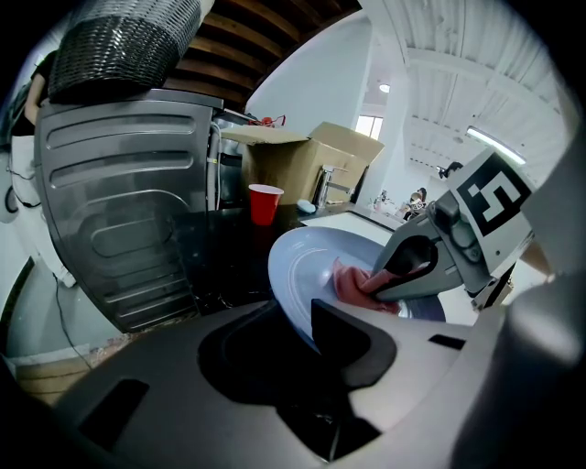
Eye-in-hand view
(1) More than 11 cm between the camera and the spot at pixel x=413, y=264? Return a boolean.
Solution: true
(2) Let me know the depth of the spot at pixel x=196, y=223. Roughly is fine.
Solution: About 24 cm.
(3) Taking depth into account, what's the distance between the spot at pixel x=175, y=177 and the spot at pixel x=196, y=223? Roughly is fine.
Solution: Just about 19 cm.
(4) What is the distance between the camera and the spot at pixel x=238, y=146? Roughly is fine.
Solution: Maybe 105 cm.
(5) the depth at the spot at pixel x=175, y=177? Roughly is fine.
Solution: I'd say 29 cm.
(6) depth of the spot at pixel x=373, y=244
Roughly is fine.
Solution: I'd estimate 26 cm.
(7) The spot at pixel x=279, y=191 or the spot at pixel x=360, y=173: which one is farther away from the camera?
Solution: The spot at pixel x=360, y=173.
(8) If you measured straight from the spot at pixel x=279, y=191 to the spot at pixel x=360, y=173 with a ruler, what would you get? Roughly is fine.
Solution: That's roughly 69 cm.
